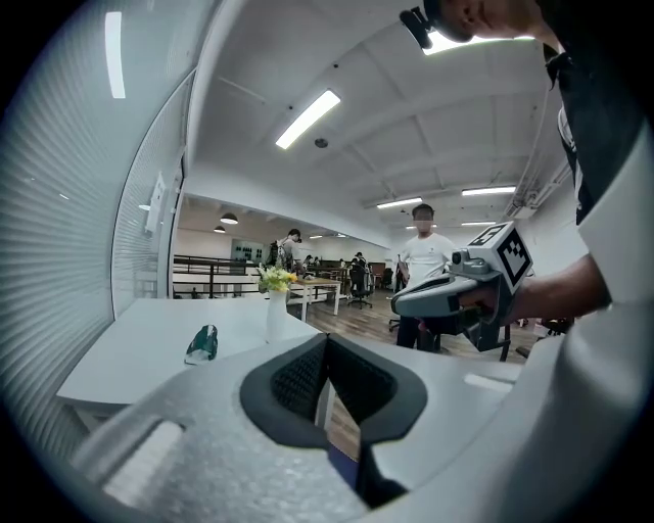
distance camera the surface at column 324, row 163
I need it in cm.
The surface at column 324, row 163 sits about 363.7 centimeters away.
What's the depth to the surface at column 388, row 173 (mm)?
3633 millimeters from the camera.
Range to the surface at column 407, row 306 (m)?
It's 0.160 meters away.
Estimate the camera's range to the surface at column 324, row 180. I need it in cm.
Somewhere near 422.6 centimeters.
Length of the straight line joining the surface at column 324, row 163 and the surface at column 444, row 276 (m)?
Best guess: 4.264 meters.
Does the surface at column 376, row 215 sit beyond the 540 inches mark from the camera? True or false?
false
